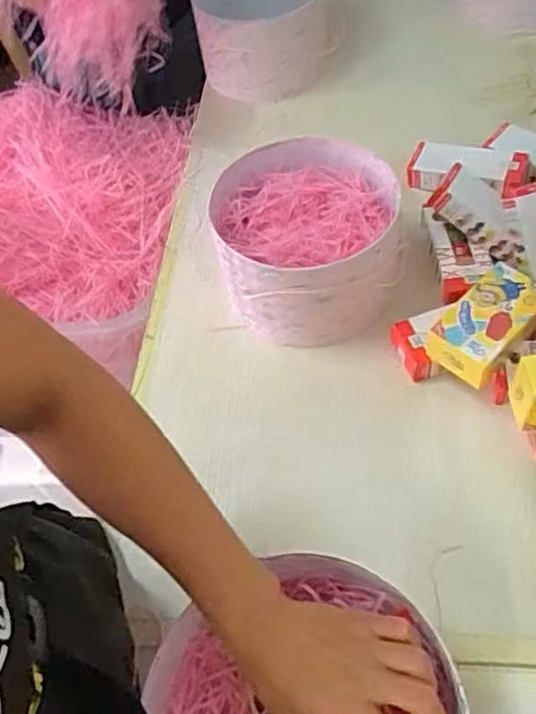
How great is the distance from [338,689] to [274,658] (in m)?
0.04

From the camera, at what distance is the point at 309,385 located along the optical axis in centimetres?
76.0

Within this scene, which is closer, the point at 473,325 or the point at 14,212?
the point at 473,325

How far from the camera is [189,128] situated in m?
1.16

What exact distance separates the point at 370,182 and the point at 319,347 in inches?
8.47

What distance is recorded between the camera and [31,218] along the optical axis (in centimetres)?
105.3

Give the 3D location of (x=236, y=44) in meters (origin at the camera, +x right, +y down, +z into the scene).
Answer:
(-0.054, -0.539, 1.058)

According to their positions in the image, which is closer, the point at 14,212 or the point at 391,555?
the point at 391,555

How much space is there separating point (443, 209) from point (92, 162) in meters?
0.62

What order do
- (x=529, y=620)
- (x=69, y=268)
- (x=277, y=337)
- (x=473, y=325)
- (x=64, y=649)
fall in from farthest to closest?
(x=69, y=268) → (x=277, y=337) → (x=473, y=325) → (x=529, y=620) → (x=64, y=649)

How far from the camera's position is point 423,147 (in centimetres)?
90.7

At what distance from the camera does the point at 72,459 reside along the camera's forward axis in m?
0.42

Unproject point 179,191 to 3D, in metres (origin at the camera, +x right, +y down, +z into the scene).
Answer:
(-0.141, -0.265, 1.000)

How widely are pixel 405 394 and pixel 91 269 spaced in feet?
1.85

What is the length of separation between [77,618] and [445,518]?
0.37 meters

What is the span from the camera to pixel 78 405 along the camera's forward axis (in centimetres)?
38.8

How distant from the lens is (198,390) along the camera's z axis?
76.0 centimetres

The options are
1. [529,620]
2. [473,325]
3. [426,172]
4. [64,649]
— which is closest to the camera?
[64,649]

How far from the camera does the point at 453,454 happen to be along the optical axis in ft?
2.25

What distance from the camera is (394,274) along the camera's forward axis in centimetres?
70.9

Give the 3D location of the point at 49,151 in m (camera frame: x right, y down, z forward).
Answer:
(-0.375, -0.354, 1.079)

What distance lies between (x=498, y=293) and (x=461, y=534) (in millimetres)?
258
